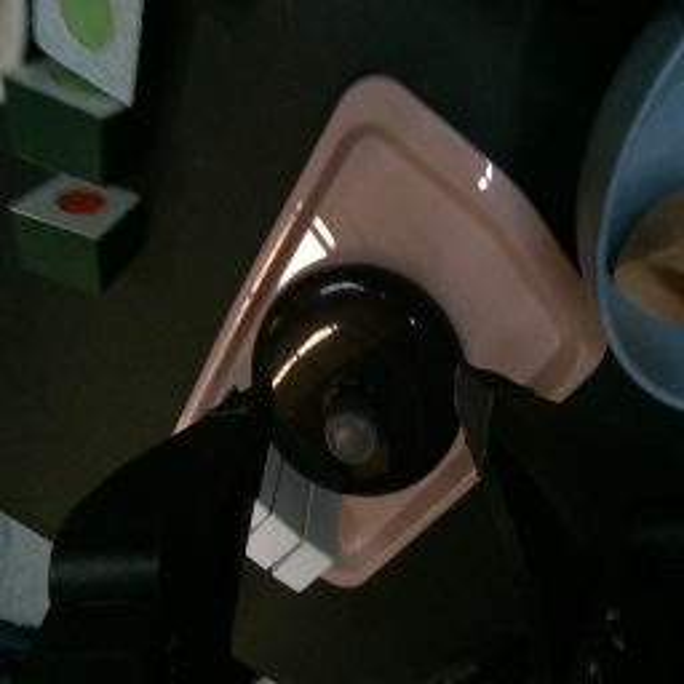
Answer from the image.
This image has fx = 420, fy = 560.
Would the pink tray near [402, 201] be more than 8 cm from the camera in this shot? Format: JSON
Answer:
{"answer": true}
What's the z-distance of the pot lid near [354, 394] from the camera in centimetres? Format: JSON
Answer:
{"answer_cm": 20.7}
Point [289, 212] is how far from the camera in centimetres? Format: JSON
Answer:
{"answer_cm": 18.9}
